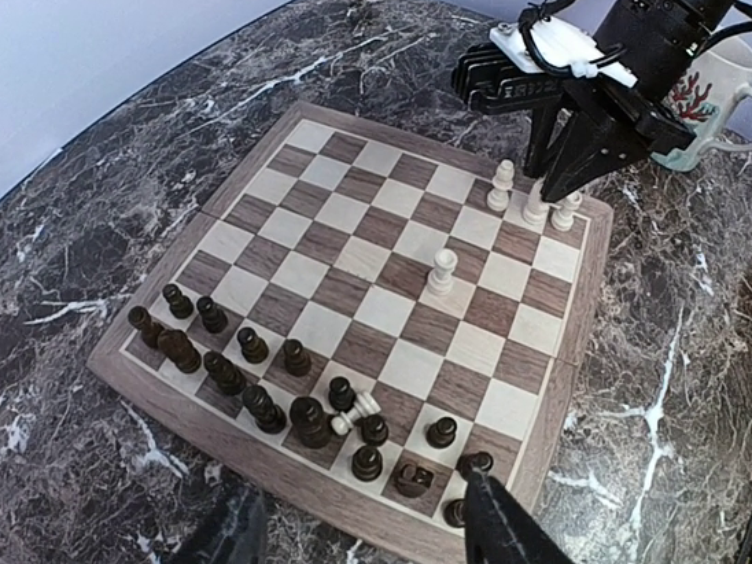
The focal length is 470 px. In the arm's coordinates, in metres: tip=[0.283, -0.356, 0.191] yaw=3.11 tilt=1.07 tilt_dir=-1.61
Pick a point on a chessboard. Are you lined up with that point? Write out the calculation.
Chessboard: at (313, 247)
Spot straight below the gripper: (365, 536)
Gap right in the picture ~ -0.032 m
Gap up in the picture ~ 0.184 m
Picture right, in the arm's axes = (cos(yaw), sin(yaw)) = (cos(3.11), sin(3.11)) = (-1.000, 0.032)
Picture up, in the arm's axes = (-sin(yaw), cos(yaw)) = (-0.032, -1.000)
Move = gap right * picture right + gap up * picture up = -0.032 * (-1.000, 0.032) + 0.184 * (-0.032, -1.000) = (0.026, -0.185) m
New position = tip + move = (0.283, -0.356) + (0.026, -0.185) = (0.309, -0.541) m
Length of the move = sqrt(0.026**2 + (-0.185)**2) = 0.187 m
Lined up (within 0.02 m)? 0.187 >= 0.02, so no
